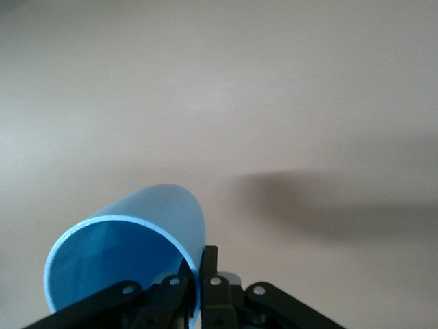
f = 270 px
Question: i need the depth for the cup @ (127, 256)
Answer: about 17.8 cm

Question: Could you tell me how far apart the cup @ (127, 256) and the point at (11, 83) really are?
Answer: about 45.8 cm

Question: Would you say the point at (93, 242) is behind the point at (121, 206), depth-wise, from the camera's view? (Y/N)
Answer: Y

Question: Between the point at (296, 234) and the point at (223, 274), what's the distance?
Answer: about 20.5 cm

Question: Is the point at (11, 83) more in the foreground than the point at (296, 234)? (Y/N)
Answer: N

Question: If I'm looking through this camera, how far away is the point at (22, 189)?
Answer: about 50.0 cm

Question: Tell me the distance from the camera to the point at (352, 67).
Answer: about 26.0 cm

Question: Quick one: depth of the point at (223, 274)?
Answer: about 13.1 cm

